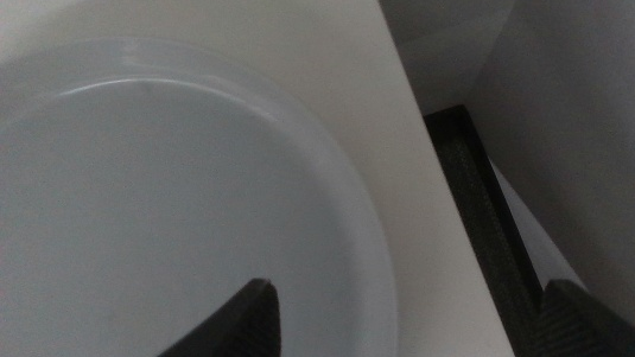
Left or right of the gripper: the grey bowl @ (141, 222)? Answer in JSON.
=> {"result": "left"}
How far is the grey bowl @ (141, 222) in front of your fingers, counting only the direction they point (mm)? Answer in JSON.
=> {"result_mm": 80}
